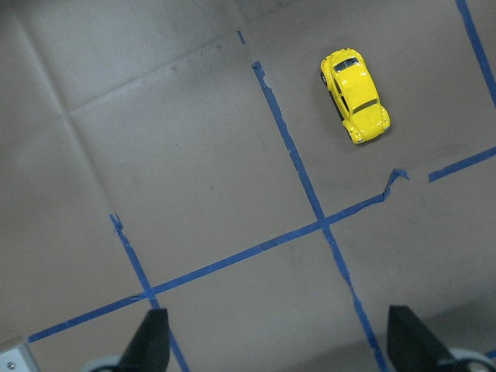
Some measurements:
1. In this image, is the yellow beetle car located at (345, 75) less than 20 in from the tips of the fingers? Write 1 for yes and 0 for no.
1
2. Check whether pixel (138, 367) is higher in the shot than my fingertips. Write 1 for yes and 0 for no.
0
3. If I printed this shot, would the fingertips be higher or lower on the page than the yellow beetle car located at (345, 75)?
lower
